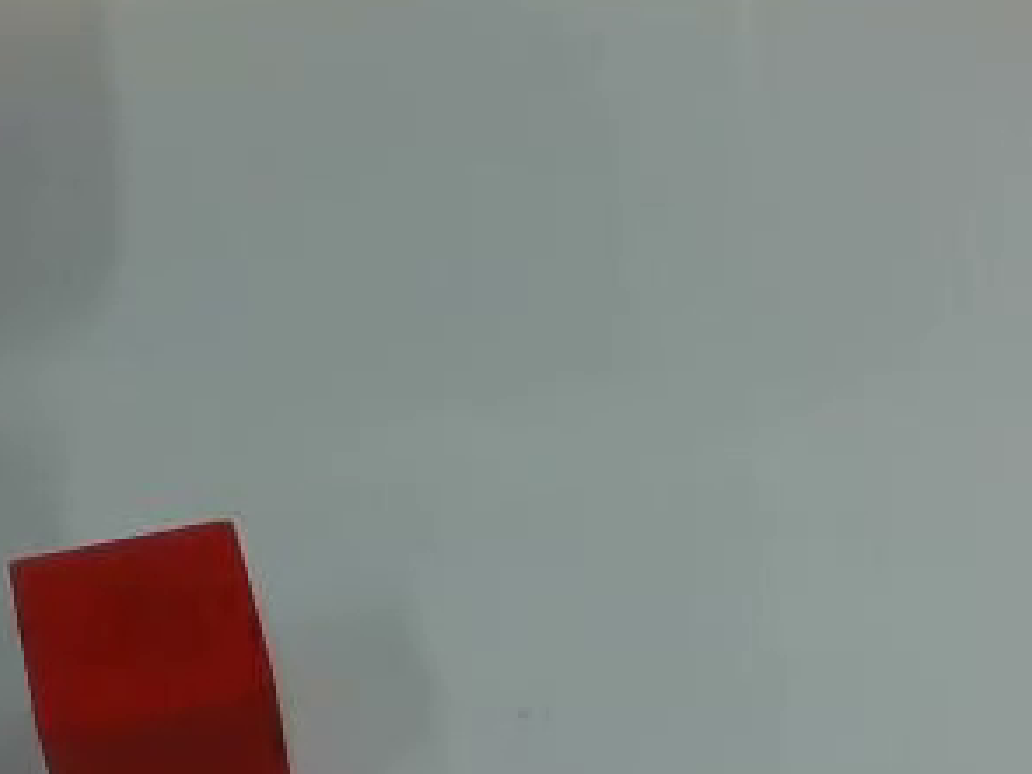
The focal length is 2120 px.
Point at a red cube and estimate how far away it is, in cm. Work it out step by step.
Location: (141, 628)
Edges: (37, 713), (267, 667)
Apparent size = sqrt((267 - 37)^2 + (713 - 667)^2) = 235 px
Actual size: about 4.7 cm
Distance = focal length * actual size / apparent size = 2120 * 4.7 / 235 = 42.4 cm
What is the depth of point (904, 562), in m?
0.515
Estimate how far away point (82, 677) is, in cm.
43.5
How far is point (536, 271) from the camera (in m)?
0.586
